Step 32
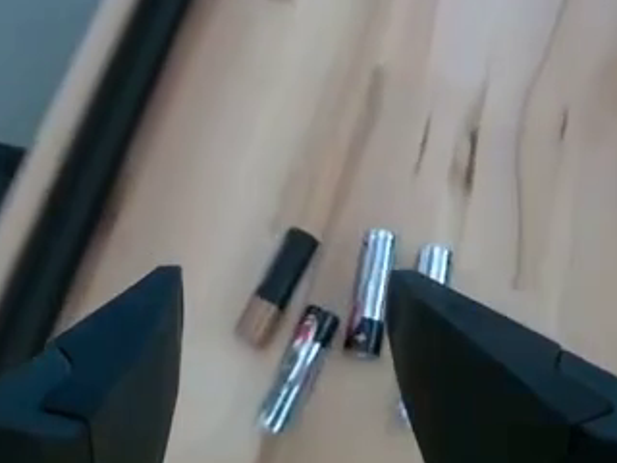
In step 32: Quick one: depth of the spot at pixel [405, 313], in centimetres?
Approx. 10.0 cm
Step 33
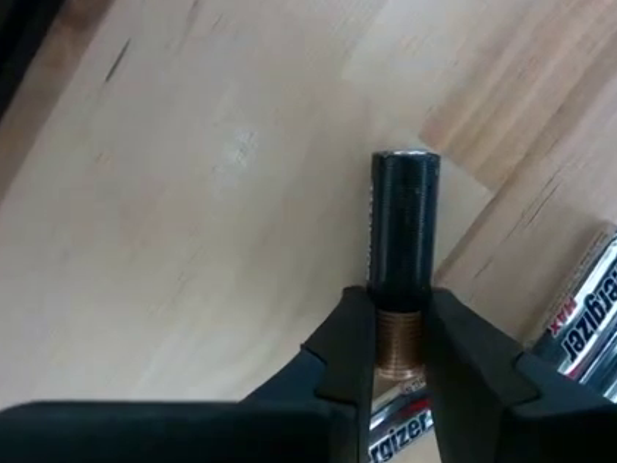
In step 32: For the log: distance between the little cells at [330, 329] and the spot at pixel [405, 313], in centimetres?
Approx. 15.9 cm
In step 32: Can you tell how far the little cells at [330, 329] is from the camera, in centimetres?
Approx. 25.7 cm
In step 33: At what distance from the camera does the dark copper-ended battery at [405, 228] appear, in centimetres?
Approx. 9.4 cm
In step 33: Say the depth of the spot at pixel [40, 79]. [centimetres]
Approx. 10.1 cm
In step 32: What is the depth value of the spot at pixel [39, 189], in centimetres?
Approx. 27.3 cm
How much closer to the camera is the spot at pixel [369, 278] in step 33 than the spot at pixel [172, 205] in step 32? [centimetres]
18.0 cm
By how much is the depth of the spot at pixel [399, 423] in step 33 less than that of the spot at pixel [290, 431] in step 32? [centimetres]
14.2 cm
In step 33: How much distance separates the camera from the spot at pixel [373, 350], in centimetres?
Approx. 8.3 cm
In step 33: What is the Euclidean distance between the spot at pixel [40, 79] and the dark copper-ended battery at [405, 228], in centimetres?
Approx. 8.0 cm
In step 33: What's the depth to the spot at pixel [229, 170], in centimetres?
Approx. 10.5 cm
